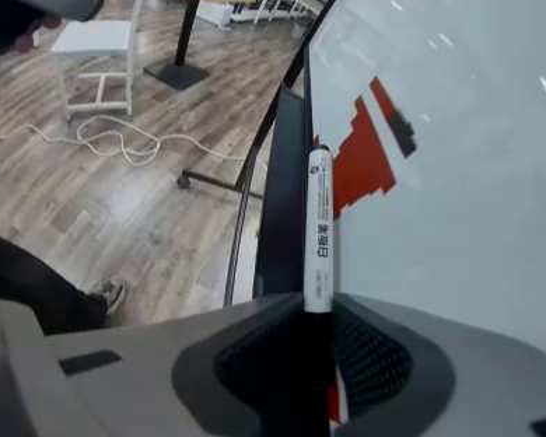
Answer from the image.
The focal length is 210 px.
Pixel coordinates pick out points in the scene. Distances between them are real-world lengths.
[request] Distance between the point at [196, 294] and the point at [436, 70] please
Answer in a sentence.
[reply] Measured point to point, the point at [196, 294] and the point at [436, 70] are 39.4 inches apart.
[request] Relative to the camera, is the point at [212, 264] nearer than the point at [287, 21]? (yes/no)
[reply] Yes
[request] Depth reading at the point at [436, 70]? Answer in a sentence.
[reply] The point at [436, 70] appears at a camera distance of 3.8 inches.
